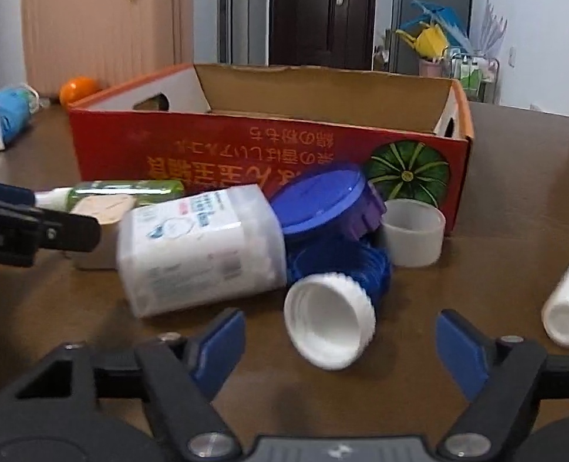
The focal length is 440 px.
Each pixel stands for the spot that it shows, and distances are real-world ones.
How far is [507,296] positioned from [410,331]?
6.9 centimetres

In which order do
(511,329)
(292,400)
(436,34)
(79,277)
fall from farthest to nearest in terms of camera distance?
(436,34) → (79,277) → (511,329) → (292,400)

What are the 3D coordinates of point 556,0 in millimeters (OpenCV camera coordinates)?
(909, -795, 1122)

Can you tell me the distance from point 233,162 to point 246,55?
424.4 centimetres

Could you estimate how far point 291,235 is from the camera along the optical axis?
229 millimetres

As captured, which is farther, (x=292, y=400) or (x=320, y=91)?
(x=320, y=91)

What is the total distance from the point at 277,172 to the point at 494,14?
2.291 m

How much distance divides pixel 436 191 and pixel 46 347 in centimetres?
25.2

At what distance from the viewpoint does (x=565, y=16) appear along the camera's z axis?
1.062 meters

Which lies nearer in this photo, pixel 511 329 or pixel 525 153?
pixel 511 329

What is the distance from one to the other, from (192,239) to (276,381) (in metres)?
0.078

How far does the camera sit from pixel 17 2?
2726 mm

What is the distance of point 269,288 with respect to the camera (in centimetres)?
22.4

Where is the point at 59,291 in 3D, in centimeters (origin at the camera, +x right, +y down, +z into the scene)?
(-13.8, 3.7, 24.0)

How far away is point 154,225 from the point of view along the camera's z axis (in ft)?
0.725

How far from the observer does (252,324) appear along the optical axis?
218 millimetres

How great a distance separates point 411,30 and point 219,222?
9.509 ft

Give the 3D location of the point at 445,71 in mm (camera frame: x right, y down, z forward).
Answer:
(858, -867, 2144)

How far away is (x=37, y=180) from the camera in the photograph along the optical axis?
0.390 meters

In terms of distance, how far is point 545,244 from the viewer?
0.897 ft

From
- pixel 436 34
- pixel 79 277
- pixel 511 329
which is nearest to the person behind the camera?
pixel 511 329

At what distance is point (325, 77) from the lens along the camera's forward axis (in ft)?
1.569
